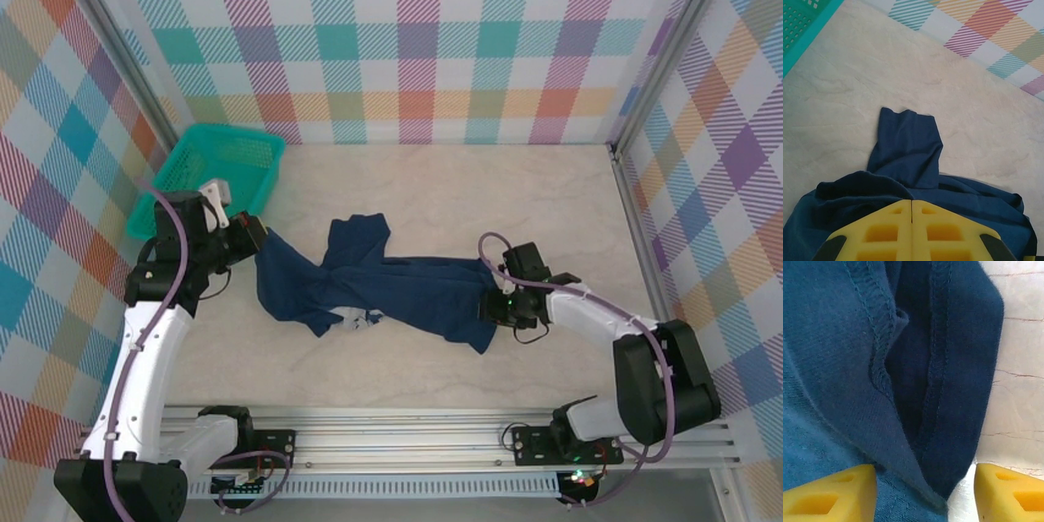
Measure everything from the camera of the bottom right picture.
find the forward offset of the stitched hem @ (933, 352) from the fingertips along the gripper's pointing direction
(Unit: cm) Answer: 2.4 cm
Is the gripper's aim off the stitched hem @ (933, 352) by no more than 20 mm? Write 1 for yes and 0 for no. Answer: 0
